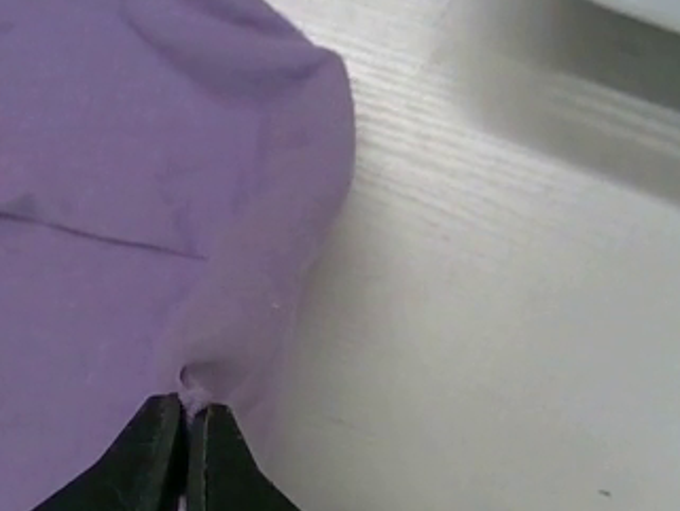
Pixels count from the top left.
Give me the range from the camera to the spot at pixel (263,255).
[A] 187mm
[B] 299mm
[B]

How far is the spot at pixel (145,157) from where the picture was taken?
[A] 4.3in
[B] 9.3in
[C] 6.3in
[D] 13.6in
[D]

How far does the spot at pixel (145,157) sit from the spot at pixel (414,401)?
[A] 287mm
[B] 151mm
[B]

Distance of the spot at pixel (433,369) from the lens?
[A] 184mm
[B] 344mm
[B]

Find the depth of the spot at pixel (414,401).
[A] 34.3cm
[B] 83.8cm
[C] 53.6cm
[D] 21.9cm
[A]

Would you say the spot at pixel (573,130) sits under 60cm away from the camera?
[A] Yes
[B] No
[A]

